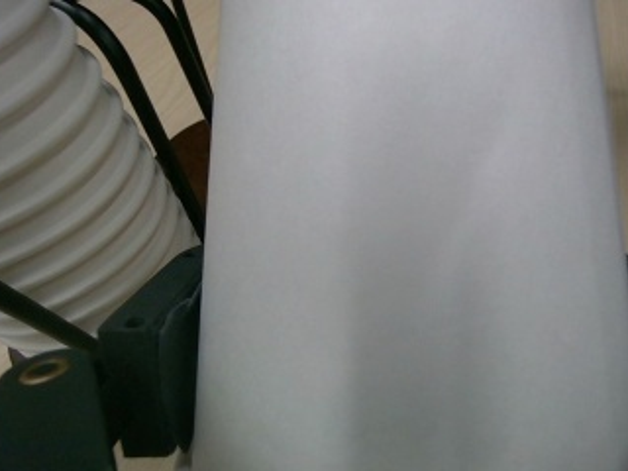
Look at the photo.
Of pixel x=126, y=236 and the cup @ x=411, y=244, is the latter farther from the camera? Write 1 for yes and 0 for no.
0
